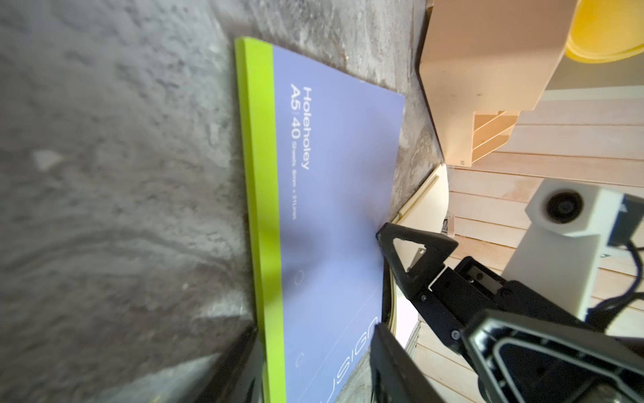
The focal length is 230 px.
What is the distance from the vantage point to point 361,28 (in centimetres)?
11.9

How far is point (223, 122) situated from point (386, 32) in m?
0.131

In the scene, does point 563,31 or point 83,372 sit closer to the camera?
point 83,372

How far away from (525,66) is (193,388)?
25.8 cm

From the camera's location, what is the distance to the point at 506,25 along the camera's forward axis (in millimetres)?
161

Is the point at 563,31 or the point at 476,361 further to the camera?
the point at 563,31

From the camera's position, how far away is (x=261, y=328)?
0.316ft

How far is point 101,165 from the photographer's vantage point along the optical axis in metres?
0.048

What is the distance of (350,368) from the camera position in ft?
0.662

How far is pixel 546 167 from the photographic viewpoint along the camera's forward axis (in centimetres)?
58.6

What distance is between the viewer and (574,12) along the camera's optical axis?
142 millimetres

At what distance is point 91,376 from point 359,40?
0.156 m

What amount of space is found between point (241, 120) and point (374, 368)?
3.90 inches

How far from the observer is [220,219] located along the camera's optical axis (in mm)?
73

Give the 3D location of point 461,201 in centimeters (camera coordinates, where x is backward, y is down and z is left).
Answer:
(-68.7, -1.3, -44.4)

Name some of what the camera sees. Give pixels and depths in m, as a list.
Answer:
- notebook (331, 209): 0.122 m

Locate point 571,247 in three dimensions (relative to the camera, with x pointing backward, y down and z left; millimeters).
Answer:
(-137, 23, -155)

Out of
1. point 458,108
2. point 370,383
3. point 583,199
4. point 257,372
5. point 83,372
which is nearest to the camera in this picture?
point 83,372
